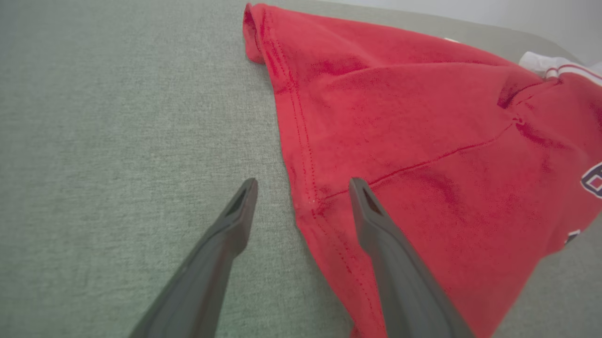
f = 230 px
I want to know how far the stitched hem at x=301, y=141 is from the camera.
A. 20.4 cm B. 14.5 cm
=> B
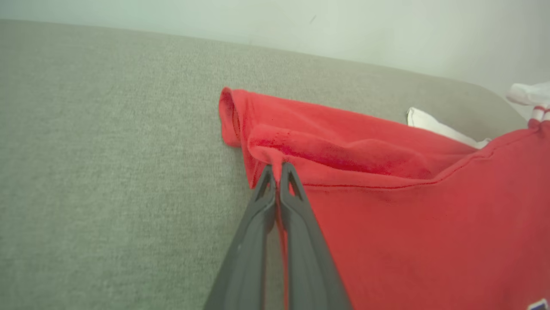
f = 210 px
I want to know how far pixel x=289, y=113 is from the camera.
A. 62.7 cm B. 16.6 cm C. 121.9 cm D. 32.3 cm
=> B
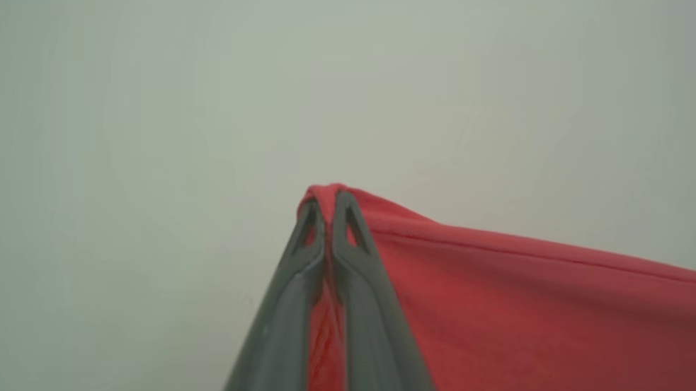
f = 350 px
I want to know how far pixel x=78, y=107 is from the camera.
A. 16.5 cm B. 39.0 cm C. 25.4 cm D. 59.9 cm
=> C
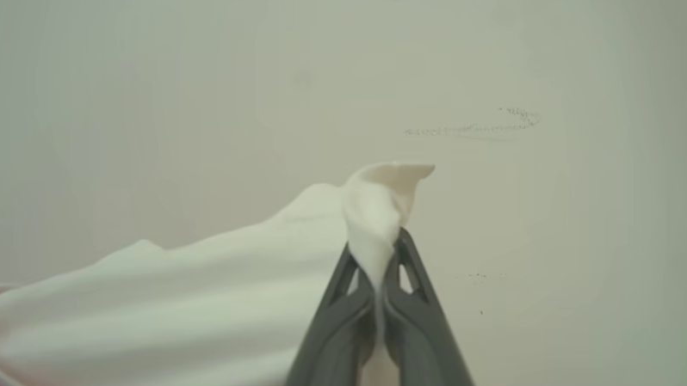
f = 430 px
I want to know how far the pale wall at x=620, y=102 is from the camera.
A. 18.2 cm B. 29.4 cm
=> B
